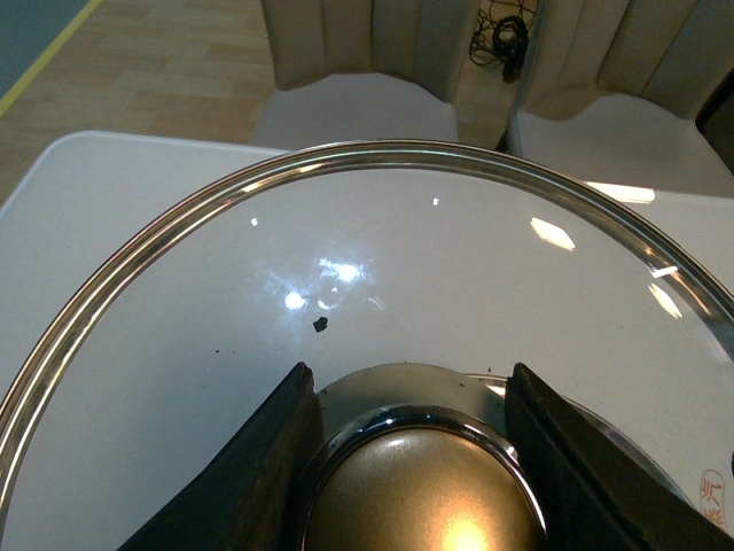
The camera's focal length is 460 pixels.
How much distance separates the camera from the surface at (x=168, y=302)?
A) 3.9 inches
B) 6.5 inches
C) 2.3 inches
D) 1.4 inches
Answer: B
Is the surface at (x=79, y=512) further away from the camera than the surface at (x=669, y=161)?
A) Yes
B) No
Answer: B
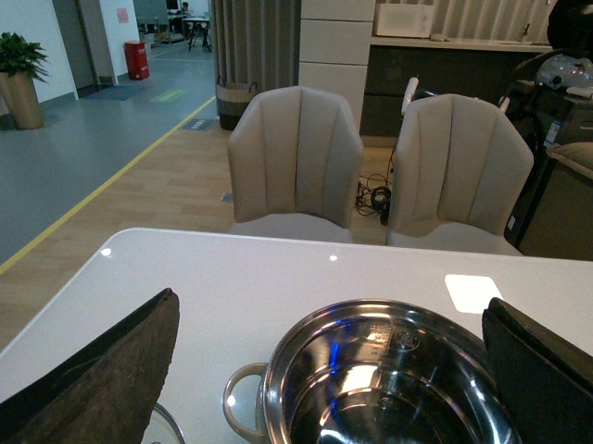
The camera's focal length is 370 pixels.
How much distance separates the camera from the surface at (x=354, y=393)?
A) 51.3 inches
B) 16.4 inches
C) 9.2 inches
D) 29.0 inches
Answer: B
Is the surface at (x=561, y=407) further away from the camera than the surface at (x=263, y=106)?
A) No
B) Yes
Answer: A
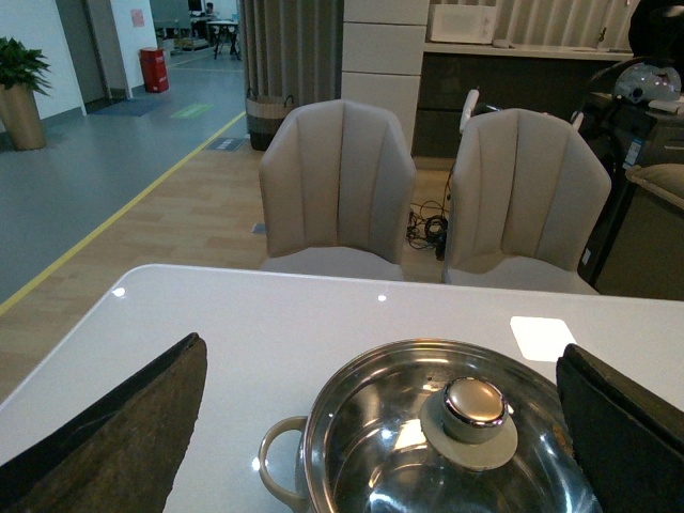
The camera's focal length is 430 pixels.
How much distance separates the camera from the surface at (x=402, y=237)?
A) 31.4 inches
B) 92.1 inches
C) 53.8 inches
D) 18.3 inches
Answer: C
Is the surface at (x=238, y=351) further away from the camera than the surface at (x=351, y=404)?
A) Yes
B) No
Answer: A
